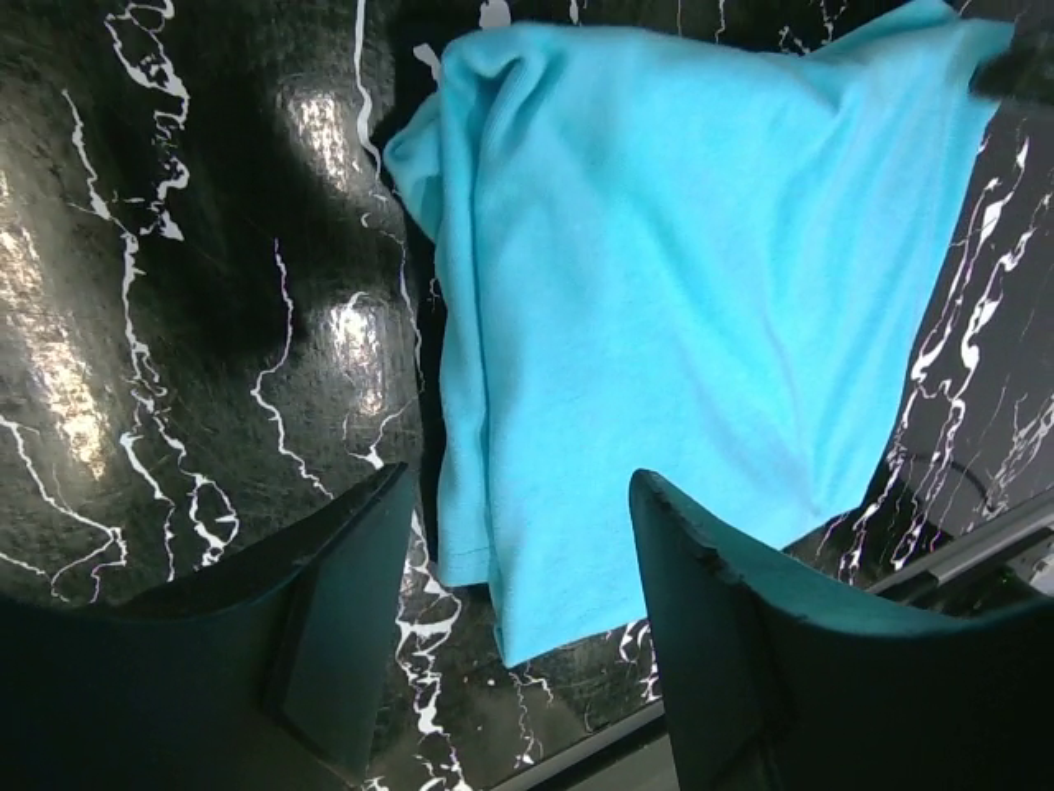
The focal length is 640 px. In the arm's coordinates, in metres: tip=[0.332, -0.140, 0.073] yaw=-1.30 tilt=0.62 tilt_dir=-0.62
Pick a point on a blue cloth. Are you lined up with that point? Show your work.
Blue cloth: at (694, 234)
Where the gripper would land if it went straight down: (444, 401)
Offset right in the picture: about 0.074 m
Offset up in the picture: about 0.043 m
Picture right, in the arm's axes = (cos(yaw), sin(yaw)) = (cos(-1.30), sin(-1.30)) = (0.267, -0.964)
Picture up, in the arm's axes = (-sin(yaw), cos(yaw)) = (0.964, 0.267)
Move = offset right * picture right + offset up * picture up = 0.074 * (0.267, -0.964) + 0.043 * (0.964, 0.267) = (0.061, -0.060) m
Target = tip + move = (0.332, -0.140) + (0.061, -0.060) = (0.393, -0.200) m
Length of the move = sqrt(0.061^2 + (-0.060)^2) = 0.086 m
Lined up (within 0.02 m)? 0.086 >= 0.02, so no
